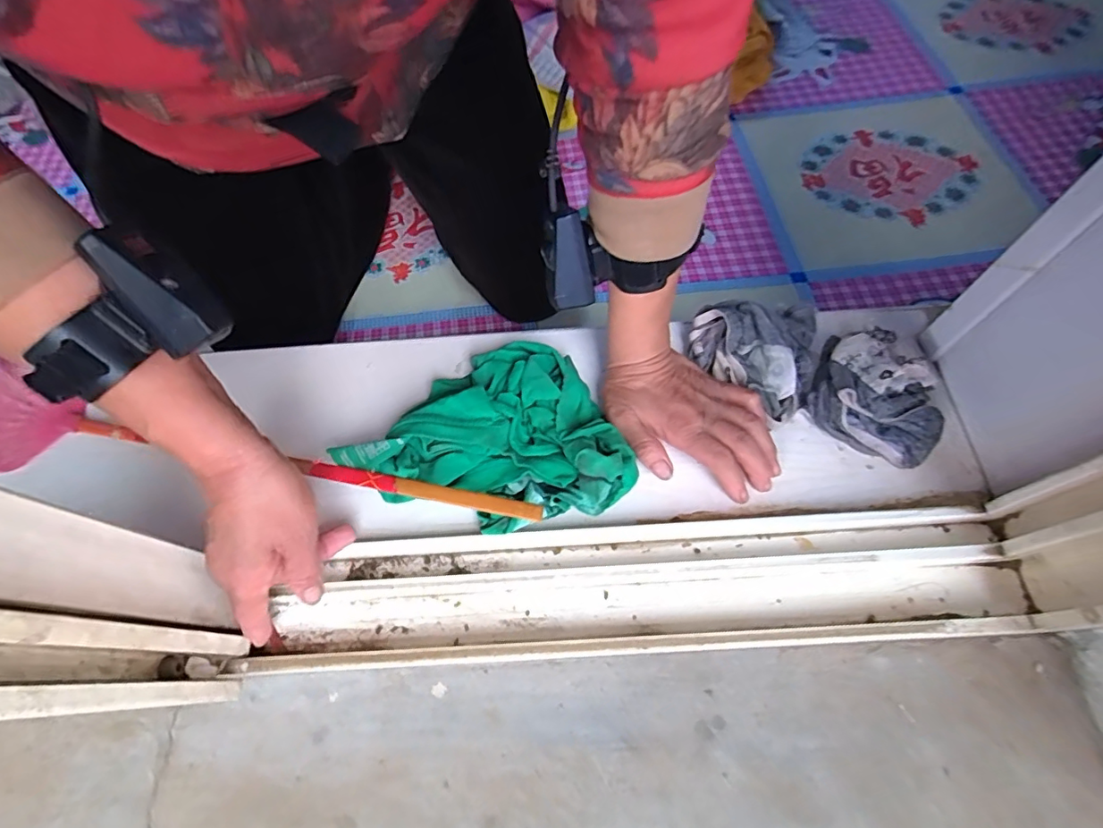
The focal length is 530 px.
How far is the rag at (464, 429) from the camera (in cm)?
42.4
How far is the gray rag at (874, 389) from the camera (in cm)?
43.1
